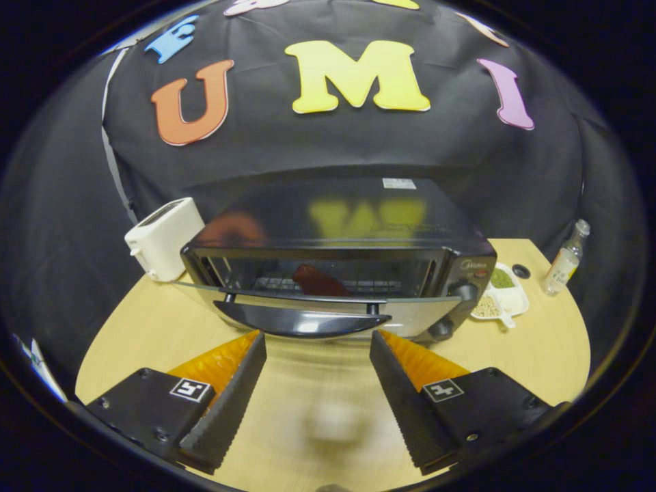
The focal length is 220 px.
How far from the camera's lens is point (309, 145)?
527 mm

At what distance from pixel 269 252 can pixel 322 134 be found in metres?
0.456

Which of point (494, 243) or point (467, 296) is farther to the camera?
point (494, 243)

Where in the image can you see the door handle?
(301, 320)

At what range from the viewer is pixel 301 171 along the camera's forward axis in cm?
56.5

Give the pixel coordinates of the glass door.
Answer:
[260,290]

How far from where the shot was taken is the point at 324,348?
0.979 feet

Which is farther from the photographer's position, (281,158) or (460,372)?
(281,158)

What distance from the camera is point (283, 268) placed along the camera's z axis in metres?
0.384

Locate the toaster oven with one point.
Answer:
[342,266]

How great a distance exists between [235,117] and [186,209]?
13.17 inches

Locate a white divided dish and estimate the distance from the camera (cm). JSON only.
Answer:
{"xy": [503, 294], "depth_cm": 30.6}

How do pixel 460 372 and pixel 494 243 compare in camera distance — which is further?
pixel 494 243

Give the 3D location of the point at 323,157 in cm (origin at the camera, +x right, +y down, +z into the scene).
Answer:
(-1.0, -26.9, 54.1)

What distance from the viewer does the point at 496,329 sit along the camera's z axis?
0.863 feet

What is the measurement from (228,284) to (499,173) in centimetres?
76.2

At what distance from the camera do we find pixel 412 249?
18.5 centimetres

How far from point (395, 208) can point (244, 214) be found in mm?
203

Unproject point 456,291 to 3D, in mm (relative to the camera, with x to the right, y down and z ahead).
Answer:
(132, 52, 192)

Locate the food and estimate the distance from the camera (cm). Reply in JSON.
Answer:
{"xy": [318, 280], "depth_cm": 32.5}

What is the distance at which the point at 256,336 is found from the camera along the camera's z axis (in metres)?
0.134

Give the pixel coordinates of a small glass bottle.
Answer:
(566, 260)

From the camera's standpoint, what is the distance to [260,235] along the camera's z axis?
9.10 inches
